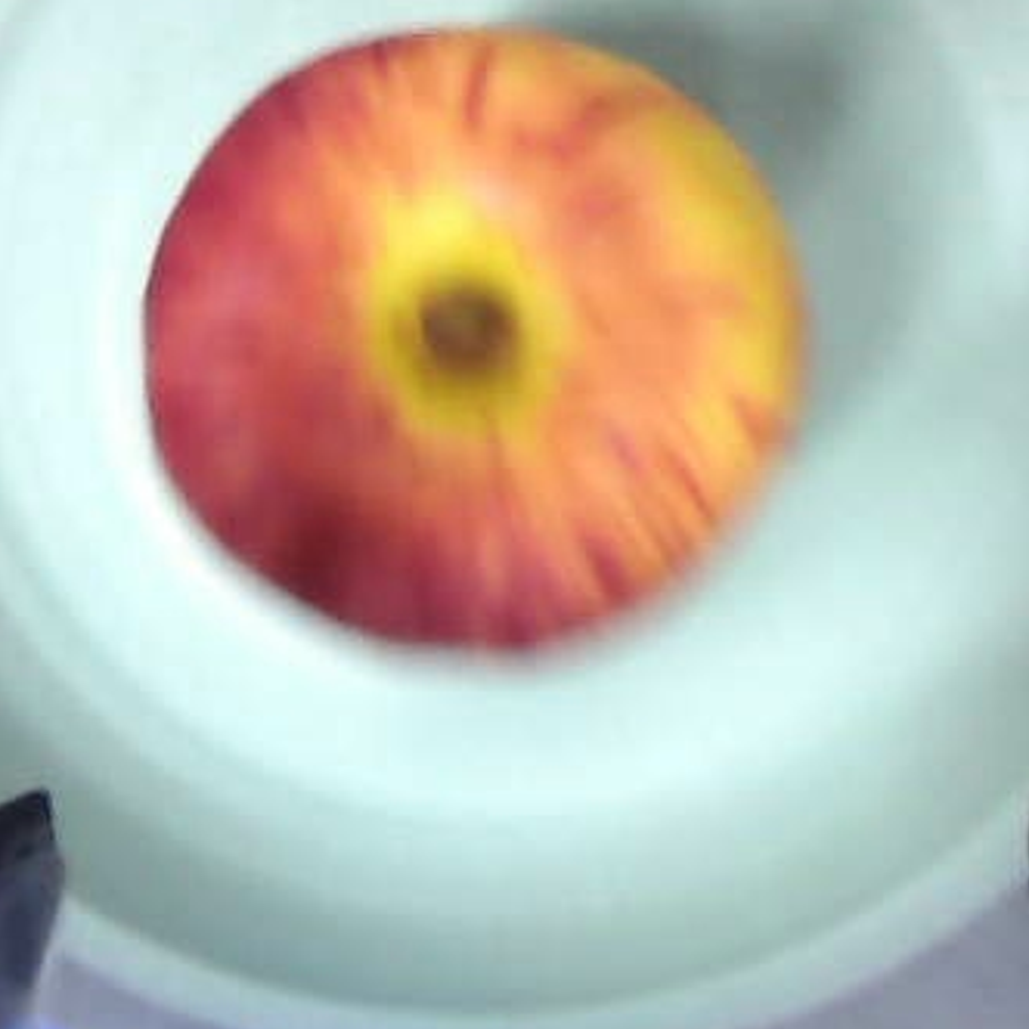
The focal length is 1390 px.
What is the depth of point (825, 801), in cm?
20.5
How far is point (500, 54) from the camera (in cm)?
13.2
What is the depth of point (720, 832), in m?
0.21
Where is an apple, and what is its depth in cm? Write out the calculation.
Position in the image: (478, 305)
Opposite edges: (147, 337), (801, 337)
Apparent size = 801 - 147 = 654 px
Actual size ≈ 6.5 cm
Distance from the camera = focal length · actual size / apparent size = 1390 · 6.5 / 654 = 13.8 cm
